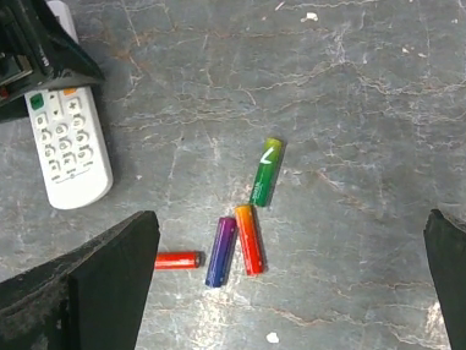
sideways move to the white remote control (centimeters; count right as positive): -15
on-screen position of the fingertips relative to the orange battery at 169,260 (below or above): above
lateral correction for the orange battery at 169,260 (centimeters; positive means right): -8
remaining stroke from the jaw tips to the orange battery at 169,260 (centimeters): 6
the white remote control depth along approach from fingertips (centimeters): 14
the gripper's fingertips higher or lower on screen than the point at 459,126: lower
